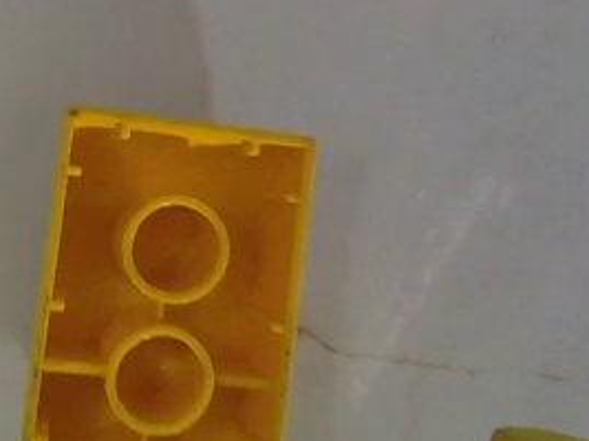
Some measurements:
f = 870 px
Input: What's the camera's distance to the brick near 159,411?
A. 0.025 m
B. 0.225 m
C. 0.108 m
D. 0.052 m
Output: C
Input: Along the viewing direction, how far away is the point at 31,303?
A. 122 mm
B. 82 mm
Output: A
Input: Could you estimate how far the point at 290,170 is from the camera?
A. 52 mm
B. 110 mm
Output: B
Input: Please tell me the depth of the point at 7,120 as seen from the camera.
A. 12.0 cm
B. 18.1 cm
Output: A
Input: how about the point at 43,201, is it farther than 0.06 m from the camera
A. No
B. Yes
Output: B
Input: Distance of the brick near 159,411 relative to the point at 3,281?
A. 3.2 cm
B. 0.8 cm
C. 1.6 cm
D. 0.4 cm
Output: A
